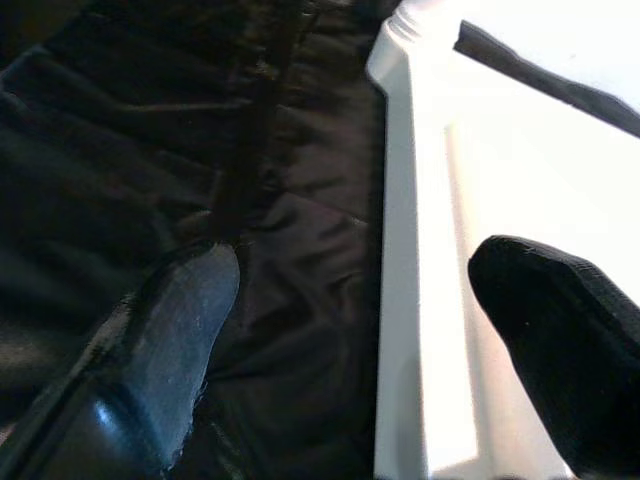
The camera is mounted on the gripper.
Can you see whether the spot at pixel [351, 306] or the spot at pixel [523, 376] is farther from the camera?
spot at pixel [351, 306]
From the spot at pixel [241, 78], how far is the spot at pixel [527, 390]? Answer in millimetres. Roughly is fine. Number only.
216
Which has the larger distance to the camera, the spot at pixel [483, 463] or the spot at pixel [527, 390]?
spot at pixel [483, 463]
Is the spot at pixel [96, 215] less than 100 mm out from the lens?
Nope.
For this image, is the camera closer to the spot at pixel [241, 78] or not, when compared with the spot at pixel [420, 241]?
Nope.
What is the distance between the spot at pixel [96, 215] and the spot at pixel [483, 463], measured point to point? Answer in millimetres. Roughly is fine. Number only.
157
